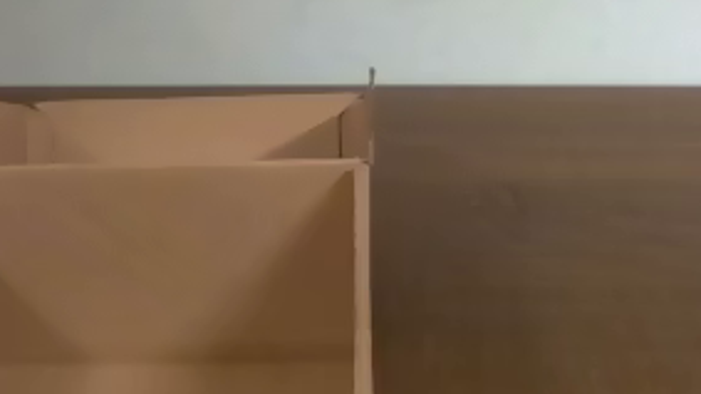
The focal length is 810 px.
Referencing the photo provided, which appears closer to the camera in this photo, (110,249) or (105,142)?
(110,249)

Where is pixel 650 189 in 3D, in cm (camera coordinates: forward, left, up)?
(48.3, -18.1, 0.5)

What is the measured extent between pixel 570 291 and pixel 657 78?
11.24 inches

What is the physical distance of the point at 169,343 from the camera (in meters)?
0.360

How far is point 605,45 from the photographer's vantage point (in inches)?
23.83

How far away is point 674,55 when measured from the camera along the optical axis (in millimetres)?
605

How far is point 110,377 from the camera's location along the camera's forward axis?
14.04 inches

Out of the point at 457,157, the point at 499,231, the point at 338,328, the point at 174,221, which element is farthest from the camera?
the point at 457,157

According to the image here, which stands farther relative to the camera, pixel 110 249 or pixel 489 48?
pixel 489 48

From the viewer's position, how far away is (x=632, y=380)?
1.138ft

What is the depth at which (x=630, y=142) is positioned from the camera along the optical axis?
0.538 m

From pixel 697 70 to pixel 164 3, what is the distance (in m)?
0.411

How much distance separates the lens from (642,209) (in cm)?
46.4

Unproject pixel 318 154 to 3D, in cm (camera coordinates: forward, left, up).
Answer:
(44.6, 1.8, 2.3)

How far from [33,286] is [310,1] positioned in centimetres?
33.3

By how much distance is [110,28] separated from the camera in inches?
24.59

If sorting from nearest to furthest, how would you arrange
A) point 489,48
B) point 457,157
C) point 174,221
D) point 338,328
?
point 174,221 < point 338,328 < point 457,157 < point 489,48

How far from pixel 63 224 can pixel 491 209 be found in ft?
0.797

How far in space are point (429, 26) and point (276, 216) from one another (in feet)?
1.066

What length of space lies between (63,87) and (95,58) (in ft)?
0.128

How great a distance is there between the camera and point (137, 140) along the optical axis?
17.87 inches

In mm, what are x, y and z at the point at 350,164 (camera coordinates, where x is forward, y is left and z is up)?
(312, 0, 13)

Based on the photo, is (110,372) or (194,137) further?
(194,137)
